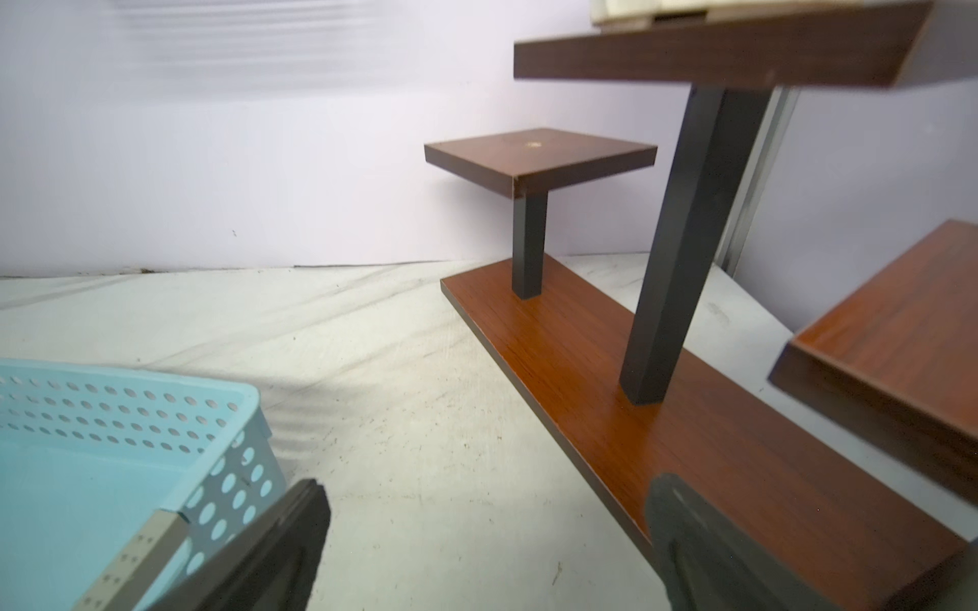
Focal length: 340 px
Q: Work out how far left or right the light blue perforated basket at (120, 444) is from the claw. A rough figure will do. Say it as you would aloud.
A: ten inches left
Q: How far ahead of the fingertips, along the approach axis, is the light blue perforated basket? A rough figure will do. Say it as you would aloud.
A: four inches
